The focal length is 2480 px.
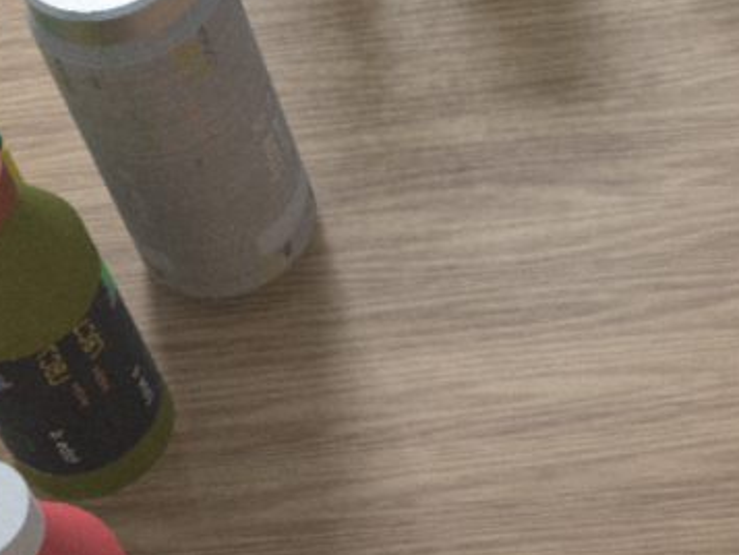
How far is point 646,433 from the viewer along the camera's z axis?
0.754 meters

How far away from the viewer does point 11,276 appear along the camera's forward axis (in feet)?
2.308

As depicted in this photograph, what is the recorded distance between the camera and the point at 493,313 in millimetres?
792

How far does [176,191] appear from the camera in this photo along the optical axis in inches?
30.14

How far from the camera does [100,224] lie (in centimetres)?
84.8

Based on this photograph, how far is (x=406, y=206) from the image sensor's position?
32.47 inches

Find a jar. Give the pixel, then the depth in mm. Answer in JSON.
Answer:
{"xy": [166, 85], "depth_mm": 728}

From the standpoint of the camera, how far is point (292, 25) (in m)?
0.882

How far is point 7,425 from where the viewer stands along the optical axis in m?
0.754

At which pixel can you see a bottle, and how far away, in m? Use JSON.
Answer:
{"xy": [32, 322], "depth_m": 0.710}
